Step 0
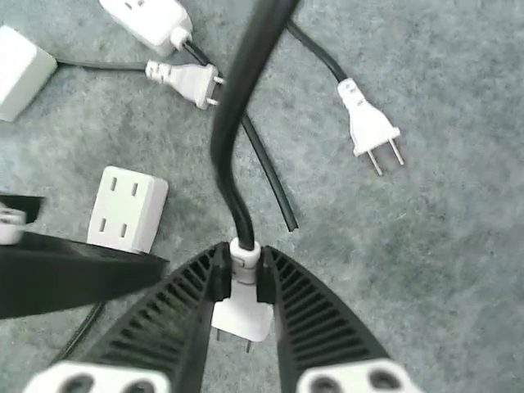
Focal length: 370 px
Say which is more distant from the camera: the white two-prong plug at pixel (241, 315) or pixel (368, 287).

pixel (368, 287)

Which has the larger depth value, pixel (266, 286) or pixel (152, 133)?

pixel (152, 133)

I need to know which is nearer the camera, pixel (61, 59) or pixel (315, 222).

pixel (315, 222)

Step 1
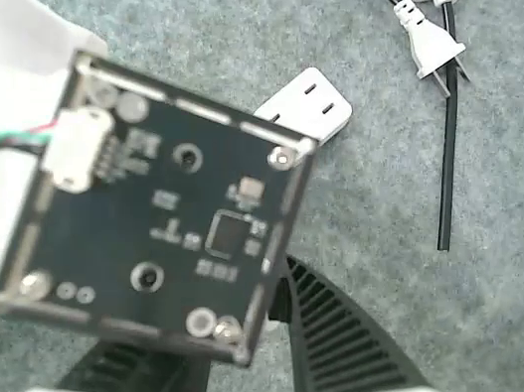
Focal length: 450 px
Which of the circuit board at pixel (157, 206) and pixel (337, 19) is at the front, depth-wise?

the circuit board at pixel (157, 206)

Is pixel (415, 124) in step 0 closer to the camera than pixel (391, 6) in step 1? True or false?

true

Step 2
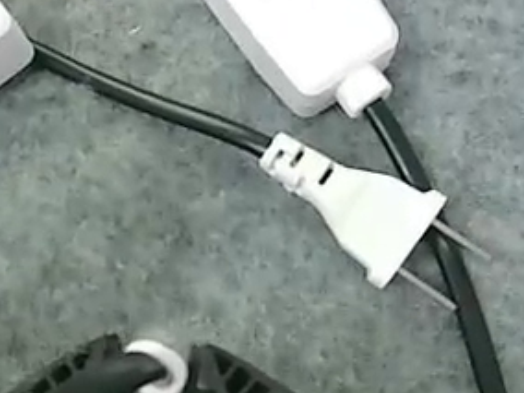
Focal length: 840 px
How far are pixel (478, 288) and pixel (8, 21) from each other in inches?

approx. 4.8 in

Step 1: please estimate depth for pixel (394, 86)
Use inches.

approx. 8.9 in

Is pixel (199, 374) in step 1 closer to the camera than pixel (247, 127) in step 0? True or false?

true

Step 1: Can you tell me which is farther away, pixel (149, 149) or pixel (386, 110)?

pixel (386, 110)

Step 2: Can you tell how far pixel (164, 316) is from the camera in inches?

approx. 7.4 in

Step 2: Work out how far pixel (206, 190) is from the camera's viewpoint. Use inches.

approx. 7.7 in

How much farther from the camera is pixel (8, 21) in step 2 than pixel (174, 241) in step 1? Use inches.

4.1 in

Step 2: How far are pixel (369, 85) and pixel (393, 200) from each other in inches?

approx. 1.1 in

